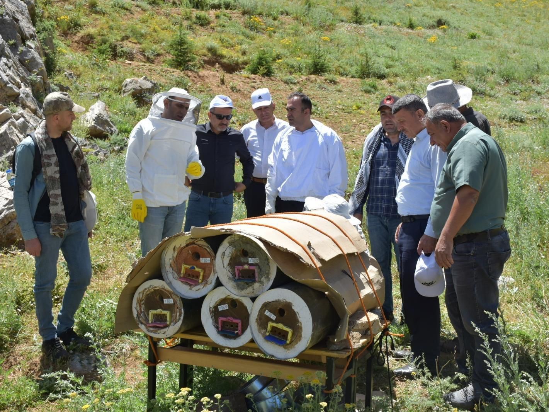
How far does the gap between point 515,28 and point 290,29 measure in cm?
1448

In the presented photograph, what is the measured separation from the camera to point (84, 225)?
4483mm

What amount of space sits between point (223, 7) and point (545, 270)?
71.0 ft

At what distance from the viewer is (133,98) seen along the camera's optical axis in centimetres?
1356

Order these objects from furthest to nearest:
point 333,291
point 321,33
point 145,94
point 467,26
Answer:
point 467,26 → point 321,33 → point 145,94 → point 333,291

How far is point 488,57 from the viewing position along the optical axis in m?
23.2

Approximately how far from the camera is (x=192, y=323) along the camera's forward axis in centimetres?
333

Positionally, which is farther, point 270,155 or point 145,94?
point 145,94

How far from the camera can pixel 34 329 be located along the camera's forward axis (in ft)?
16.3

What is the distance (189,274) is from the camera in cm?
324

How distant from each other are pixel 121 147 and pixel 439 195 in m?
8.17

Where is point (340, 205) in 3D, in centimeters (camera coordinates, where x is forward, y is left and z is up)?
(424, -51, 1)

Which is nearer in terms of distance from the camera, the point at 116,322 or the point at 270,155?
the point at 116,322

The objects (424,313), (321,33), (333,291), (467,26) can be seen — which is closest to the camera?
(333,291)

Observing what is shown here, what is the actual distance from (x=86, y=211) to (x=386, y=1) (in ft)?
108

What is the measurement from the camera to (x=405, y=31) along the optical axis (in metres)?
27.2

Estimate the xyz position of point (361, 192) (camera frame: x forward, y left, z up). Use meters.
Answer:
(5.10, -0.82, 0.13)

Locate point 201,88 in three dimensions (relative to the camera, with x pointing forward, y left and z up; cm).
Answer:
(1633, 222, 354)

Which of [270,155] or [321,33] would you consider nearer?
[270,155]

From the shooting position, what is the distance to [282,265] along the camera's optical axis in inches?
114

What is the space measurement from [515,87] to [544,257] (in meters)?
14.7

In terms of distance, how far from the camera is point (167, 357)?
3435mm

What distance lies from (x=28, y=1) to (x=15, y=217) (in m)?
7.92
